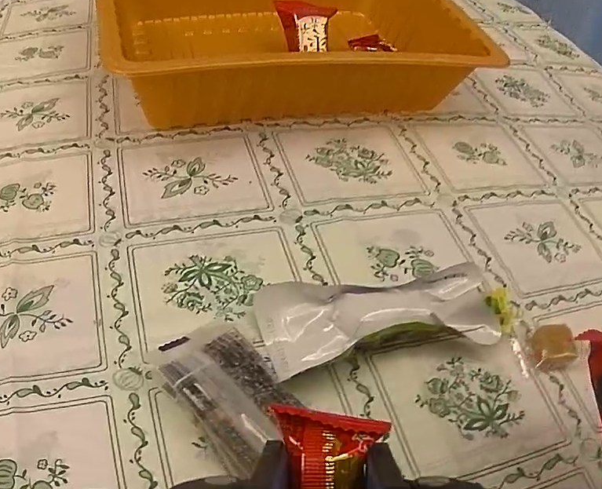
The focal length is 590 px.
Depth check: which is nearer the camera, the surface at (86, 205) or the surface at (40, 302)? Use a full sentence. Comparing the surface at (86, 205) and the surface at (40, 302), the smaller distance from the camera belongs to the surface at (40, 302).
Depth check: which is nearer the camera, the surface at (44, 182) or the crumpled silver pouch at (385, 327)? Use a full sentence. Comparing the surface at (44, 182) and the crumpled silver pouch at (385, 327), the smaller distance from the camera belongs to the crumpled silver pouch at (385, 327).
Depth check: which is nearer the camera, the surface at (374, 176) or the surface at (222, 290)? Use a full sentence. Comparing the surface at (374, 176) and the surface at (222, 290), the smaller distance from the camera belongs to the surface at (222, 290).
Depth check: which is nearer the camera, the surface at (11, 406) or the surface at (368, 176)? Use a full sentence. Comparing the surface at (11, 406) and the surface at (368, 176), the smaller distance from the camera belongs to the surface at (11, 406).
